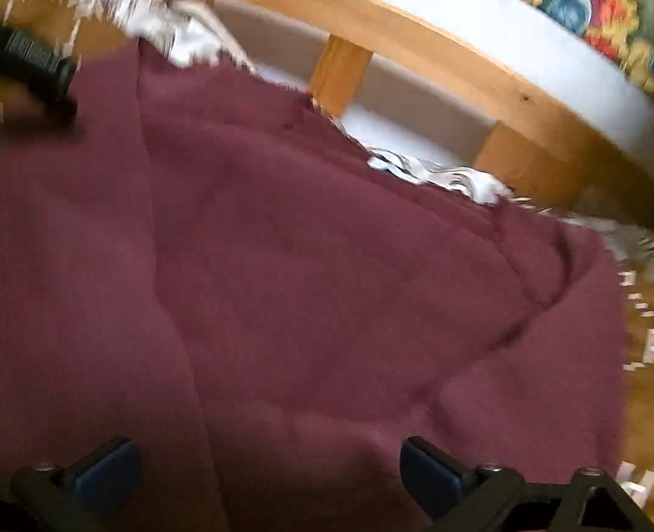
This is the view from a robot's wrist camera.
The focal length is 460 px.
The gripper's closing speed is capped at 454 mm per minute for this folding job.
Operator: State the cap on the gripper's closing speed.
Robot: 454 mm per minute
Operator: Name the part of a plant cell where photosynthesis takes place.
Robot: The chloroplast
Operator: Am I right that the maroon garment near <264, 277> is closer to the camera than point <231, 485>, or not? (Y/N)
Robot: N.
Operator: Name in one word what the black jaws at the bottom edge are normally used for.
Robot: Gripping
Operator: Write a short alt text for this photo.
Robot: A robot gripper's fingers reach toward a spread-out piece of dark red fabric near a wooden frame.
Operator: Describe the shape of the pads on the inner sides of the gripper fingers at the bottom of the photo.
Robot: Flat and roughly rectangular
